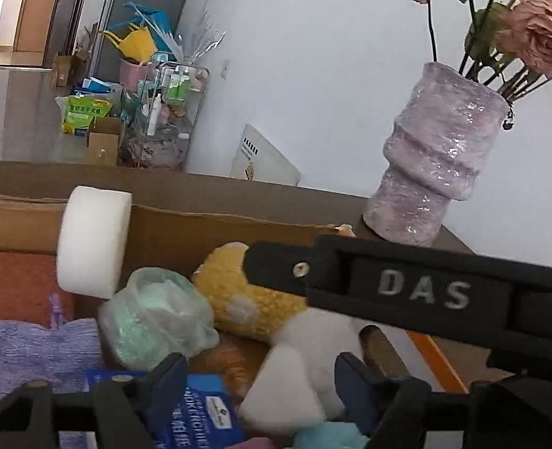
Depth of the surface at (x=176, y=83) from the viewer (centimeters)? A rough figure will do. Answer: From the lens, the surface at (x=176, y=83) is about 165 cm away.
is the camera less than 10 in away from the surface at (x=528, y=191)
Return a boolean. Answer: False
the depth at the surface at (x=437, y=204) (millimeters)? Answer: Looking through the camera, the surface at (x=437, y=204) is about 476 mm away.
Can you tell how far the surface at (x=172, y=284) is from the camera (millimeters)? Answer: The camera is separated from the surface at (x=172, y=284) by 198 mm.
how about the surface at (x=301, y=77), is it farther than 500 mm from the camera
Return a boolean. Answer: True
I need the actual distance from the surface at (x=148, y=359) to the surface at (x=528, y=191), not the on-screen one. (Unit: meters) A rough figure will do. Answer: The Euclidean distance from the surface at (x=148, y=359) to the surface at (x=528, y=191) measures 0.62 m.
